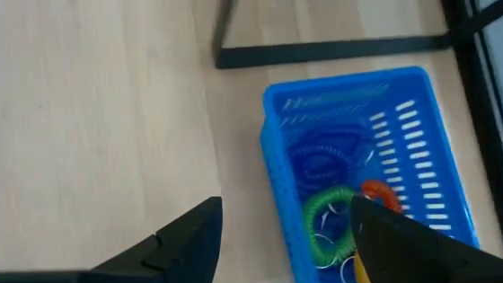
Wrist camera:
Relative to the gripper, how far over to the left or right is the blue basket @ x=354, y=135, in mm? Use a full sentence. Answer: In the left-right direction, the blue basket @ x=354, y=135 is displaced from the claw by 57 millimetres to the right.
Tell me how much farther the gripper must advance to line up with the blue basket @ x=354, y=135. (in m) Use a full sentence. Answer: In the gripper's forward direction, the gap from the tips to the blue basket @ x=354, y=135 measures 0.112 metres.
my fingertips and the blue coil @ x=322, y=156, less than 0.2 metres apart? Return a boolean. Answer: true
